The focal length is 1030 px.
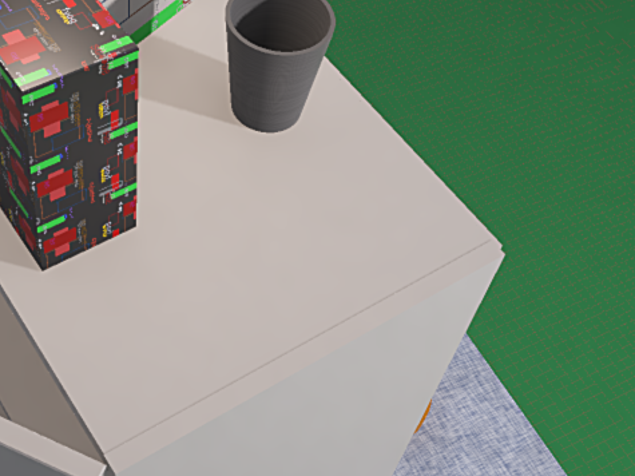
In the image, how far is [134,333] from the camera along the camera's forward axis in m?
0.59

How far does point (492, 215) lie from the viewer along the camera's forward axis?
7.828 ft

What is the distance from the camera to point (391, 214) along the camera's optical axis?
672 mm

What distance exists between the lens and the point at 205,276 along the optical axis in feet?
2.04

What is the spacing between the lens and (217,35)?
2.450ft

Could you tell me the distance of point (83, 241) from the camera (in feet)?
2.00

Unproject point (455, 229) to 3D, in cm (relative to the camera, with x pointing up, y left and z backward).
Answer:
(0.6, -8.8, -67.3)

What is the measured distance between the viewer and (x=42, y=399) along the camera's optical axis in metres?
0.82

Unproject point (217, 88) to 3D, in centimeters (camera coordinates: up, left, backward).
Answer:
(10.4, 7.0, -71.5)

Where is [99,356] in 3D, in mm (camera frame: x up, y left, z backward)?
(-67, 124, -581)

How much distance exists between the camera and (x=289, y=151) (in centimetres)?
69.1

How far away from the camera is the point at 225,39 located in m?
0.74
